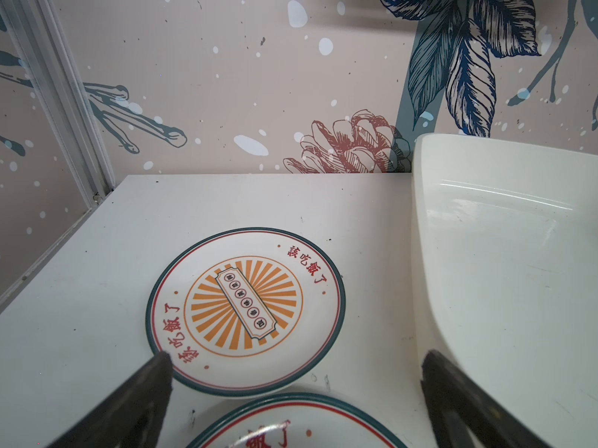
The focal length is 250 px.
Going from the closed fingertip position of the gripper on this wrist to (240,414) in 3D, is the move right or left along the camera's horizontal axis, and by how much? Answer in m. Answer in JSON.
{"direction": "left", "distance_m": 0.037}

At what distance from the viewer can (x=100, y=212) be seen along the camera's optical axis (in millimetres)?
352

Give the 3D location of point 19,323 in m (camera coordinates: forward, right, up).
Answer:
(0.219, -0.245, -0.081)

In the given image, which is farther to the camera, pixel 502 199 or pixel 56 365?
pixel 502 199

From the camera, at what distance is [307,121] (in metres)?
0.462

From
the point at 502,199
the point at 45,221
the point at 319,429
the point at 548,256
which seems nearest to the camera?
the point at 319,429

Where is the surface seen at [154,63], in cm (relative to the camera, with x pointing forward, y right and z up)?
(38.1, -22.3, 23.1)

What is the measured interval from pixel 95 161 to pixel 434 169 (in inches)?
22.99

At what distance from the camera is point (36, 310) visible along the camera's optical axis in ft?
0.757

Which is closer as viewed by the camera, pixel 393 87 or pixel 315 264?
pixel 315 264

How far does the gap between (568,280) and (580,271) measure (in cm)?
2.9

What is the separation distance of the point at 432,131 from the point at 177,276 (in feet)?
1.690

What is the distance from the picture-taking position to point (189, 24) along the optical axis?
1.193 ft

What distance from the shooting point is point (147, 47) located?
0.369 m

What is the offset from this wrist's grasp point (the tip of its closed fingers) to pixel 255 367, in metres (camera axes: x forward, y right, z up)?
(0.104, -0.032, -0.056)

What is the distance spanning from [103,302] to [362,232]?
0.303 m

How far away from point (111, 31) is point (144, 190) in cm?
21.5

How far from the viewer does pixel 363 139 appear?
1.618 feet

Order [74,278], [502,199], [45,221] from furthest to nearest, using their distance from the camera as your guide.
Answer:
1. [502,199]
2. [45,221]
3. [74,278]

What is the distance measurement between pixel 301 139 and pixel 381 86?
0.548ft

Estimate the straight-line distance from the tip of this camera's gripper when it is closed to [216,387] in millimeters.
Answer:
124

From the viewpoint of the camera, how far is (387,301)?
0.262m

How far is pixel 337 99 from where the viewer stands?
1.476 feet

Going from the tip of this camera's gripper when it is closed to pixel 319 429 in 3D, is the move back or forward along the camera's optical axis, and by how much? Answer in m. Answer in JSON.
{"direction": "forward", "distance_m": 0.080}

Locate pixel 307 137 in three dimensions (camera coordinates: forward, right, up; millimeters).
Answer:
(476, 15, 153)

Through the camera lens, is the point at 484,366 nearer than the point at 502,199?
Yes

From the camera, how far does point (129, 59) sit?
0.374 m
